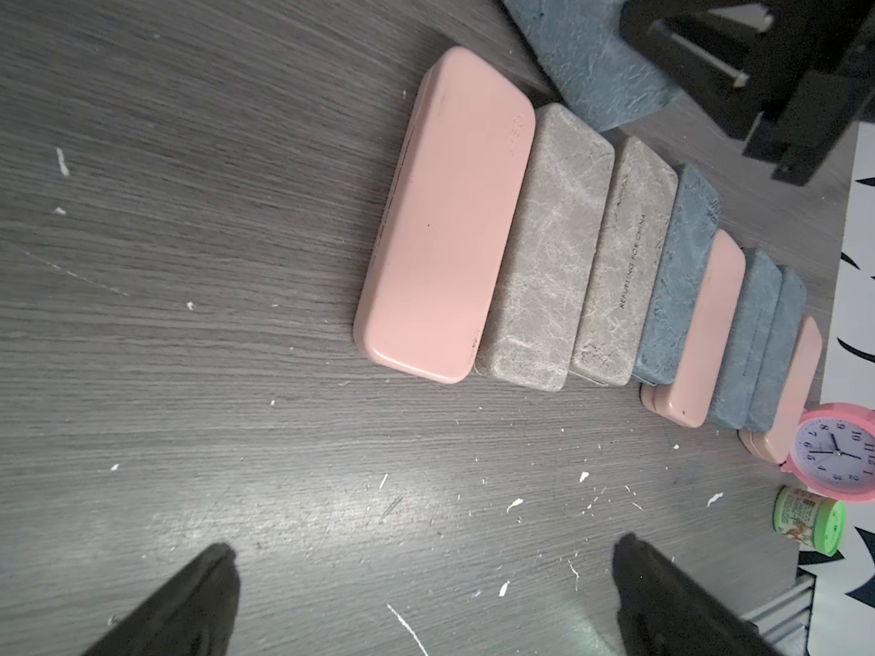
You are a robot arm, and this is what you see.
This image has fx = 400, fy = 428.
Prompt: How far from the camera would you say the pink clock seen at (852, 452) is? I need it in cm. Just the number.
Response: 47.4

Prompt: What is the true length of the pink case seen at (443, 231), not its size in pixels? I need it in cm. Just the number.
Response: 15.7

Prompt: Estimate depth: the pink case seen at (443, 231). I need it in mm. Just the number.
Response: 206

